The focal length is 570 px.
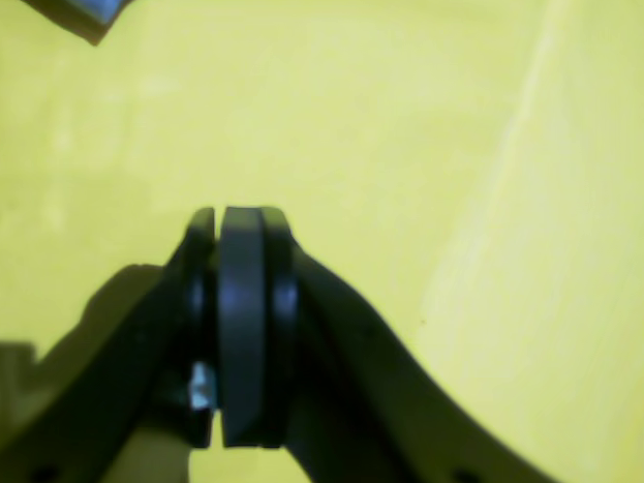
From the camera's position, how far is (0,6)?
0.134m

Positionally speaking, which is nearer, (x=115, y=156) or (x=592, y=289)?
(x=115, y=156)

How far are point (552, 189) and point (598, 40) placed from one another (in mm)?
92

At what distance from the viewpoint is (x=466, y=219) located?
0.256m

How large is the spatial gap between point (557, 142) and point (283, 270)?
0.812 feet

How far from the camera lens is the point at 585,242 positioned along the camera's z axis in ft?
1.054

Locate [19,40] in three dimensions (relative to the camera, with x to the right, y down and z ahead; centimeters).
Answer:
(-7.7, -5.1, 13.7)

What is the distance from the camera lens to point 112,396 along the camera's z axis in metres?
0.067

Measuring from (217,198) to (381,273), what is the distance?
7.7 cm

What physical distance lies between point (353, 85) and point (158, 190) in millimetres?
88

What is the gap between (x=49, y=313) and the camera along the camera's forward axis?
14.1cm

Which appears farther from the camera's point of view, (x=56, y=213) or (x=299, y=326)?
(x=56, y=213)

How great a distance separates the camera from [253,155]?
18.3cm

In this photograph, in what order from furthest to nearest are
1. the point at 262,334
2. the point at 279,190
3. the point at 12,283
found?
1. the point at 279,190
2. the point at 12,283
3. the point at 262,334

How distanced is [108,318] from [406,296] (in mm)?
122

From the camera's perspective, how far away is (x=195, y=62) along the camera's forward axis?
6.70 inches

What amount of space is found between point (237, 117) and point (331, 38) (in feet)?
0.167

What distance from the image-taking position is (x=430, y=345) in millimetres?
240

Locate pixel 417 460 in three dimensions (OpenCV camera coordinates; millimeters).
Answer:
(10, 23, 61)

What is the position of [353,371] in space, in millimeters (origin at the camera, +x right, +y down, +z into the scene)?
(4, 17, 75)

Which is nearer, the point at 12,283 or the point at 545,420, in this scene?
the point at 12,283

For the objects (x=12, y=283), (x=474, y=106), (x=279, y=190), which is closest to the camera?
(x=12, y=283)

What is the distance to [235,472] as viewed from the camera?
0.181 meters
